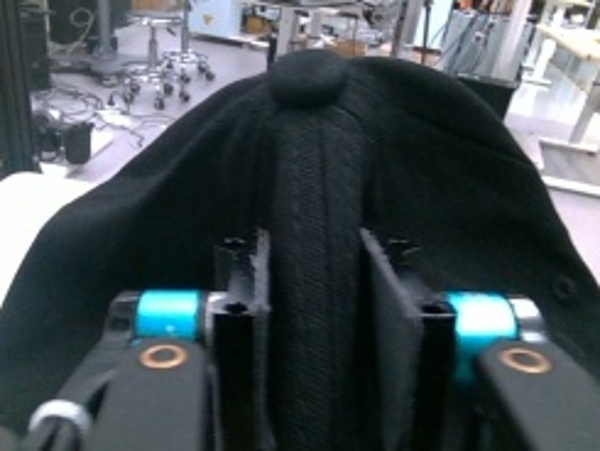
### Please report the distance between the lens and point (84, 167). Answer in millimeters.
2318

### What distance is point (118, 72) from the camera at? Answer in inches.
136.4

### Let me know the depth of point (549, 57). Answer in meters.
4.016

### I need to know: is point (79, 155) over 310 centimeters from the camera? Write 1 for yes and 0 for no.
0

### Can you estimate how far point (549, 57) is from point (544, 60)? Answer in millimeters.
38

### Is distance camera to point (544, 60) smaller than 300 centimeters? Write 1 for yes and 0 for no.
0

